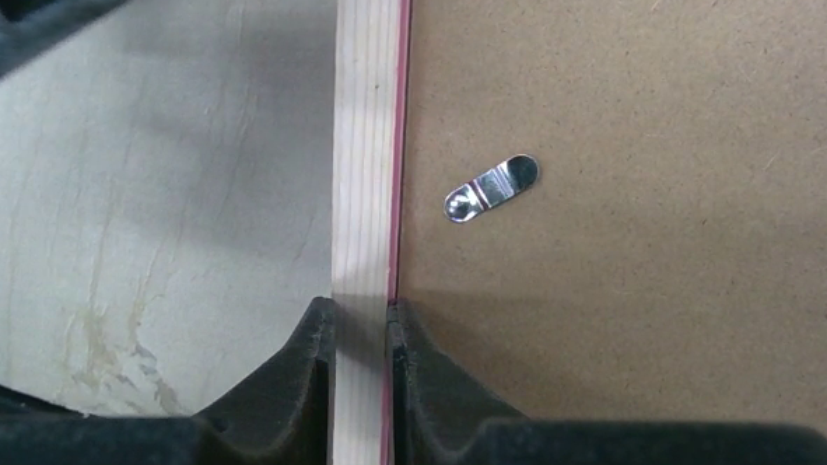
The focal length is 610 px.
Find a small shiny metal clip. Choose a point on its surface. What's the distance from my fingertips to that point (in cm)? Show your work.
Where the fingertips would meet: at (363, 312), depth ≈ 15.0 cm
Small shiny metal clip: at (512, 177), depth ≈ 15.0 cm
Forward = object depth - fingertip depth = 15.0 - 15.0 = 0.0 cm
Right of the fingertips ≈ 3.7 cm
Down from the fingertips ≈ -3.3 cm
Total distance = √(forward² + right² + down²) = √(0.0² + 3.7² + (-3.3)²) = 5.0 cm
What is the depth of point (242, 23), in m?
0.194
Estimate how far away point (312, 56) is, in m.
0.188
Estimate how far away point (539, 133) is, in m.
0.147
